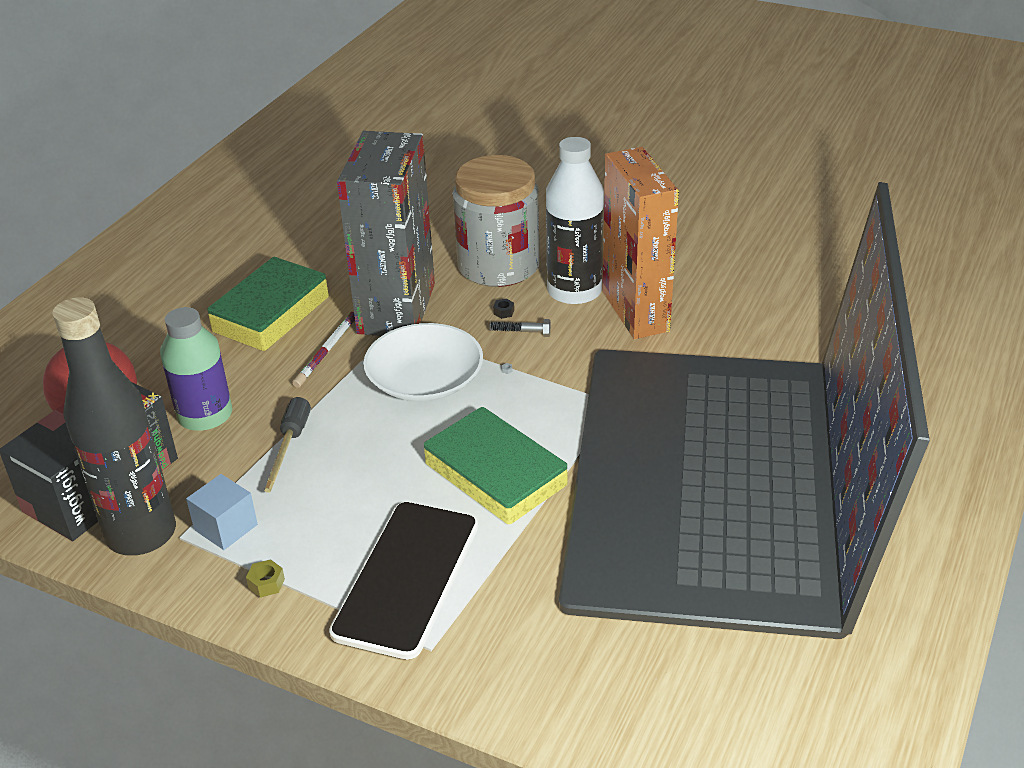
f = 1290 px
<question>How much greater is the camera distance to the nut at (503, 308) than to the laptop at (752, 471) (millimeters)? A rough figure will do.</question>
<answer>198</answer>
<question>How much greater is the camera distance to pixel (739, 61) than to pixel (976, 662) (millimeters)? A rough figure will do.</question>
<answer>784</answer>
<question>The box at (639, 241) — depth (millimeters)? A rough figure will do.</question>
<answer>1202</answer>
